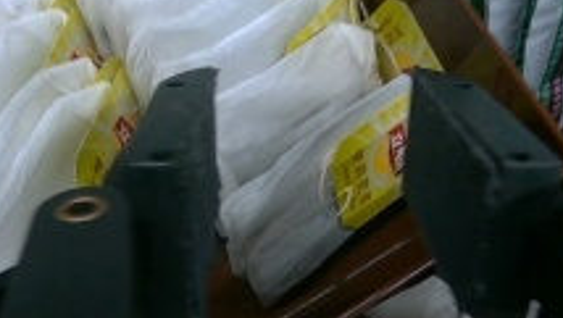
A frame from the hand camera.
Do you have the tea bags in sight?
yes
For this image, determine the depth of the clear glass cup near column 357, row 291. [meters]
not in the image
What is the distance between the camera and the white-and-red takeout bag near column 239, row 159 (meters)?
not in this picture
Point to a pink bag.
not in view
